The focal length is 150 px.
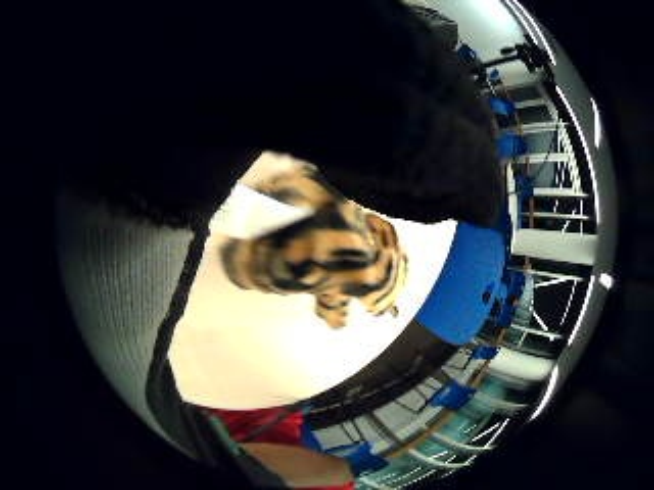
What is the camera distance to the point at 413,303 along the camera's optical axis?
0.800 ft

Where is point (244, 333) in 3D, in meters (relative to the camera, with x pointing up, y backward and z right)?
(-0.107, -0.134, -0.095)

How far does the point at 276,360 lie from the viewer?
5.98 inches

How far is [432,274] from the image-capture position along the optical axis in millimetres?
256

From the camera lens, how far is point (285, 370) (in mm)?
158

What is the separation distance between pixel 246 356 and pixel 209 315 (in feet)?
0.223

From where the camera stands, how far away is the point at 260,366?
0.143 m

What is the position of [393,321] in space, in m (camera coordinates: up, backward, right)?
(-0.145, -0.228, 0.103)

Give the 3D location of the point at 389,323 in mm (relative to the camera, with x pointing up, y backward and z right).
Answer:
(-145, -224, 95)

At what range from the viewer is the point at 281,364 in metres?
0.155

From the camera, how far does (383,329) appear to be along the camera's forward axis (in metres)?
0.220

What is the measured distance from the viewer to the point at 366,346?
0.690 feet

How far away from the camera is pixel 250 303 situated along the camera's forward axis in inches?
5.37
